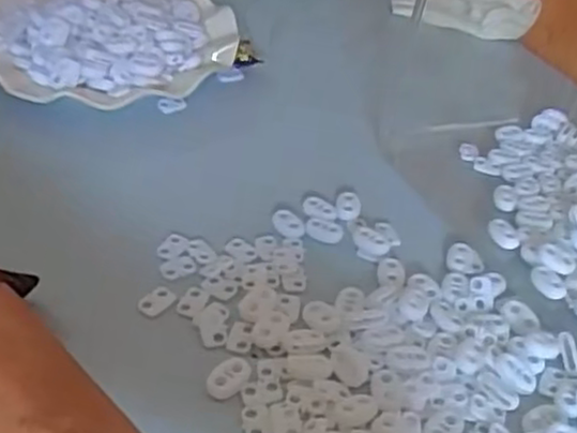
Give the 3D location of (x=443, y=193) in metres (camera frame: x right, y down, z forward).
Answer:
(0.098, -0.015, 0.461)

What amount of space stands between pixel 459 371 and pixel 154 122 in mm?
268

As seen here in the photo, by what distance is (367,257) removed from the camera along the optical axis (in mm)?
413

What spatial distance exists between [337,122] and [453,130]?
0.09 meters

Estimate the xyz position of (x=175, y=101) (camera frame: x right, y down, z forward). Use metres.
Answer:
(-0.077, -0.079, 0.514)

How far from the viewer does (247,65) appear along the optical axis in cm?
56.2

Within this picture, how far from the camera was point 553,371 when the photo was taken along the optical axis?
0.35 metres

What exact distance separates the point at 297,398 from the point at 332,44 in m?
0.37

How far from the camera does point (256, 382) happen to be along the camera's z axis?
0.34 m

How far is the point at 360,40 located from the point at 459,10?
0.328 feet

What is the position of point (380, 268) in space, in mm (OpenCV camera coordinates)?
(51, 29, 407)

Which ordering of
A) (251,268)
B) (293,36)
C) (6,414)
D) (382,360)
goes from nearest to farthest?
(6,414), (382,360), (251,268), (293,36)

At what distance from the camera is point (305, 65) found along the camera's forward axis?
60.5 centimetres

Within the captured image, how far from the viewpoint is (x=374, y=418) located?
0.33 metres

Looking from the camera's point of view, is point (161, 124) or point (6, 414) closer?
point (6, 414)

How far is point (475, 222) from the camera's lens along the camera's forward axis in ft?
1.42

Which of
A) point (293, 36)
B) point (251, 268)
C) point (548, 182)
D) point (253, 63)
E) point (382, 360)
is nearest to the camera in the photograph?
point (382, 360)

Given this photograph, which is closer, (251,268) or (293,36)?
(251,268)

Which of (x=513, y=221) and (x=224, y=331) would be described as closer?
(x=224, y=331)

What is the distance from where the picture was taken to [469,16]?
2.120ft

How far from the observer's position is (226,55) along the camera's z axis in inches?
21.12

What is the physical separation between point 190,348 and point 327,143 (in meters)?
0.20

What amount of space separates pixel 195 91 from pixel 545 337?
0.964 ft
